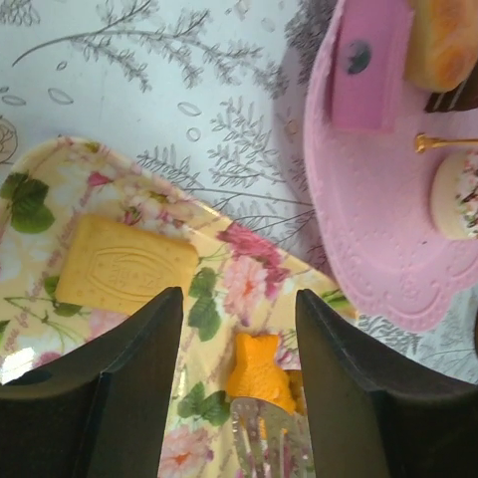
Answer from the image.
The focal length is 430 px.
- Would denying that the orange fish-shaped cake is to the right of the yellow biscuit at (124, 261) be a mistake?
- yes
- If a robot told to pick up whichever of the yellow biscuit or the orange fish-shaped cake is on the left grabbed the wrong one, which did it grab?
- the orange fish-shaped cake
